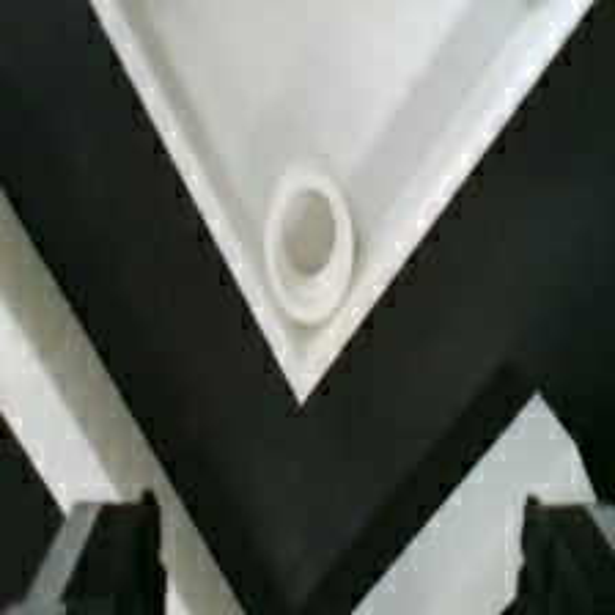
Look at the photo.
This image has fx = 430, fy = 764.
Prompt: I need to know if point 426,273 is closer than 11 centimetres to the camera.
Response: no

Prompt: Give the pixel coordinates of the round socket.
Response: 308,234

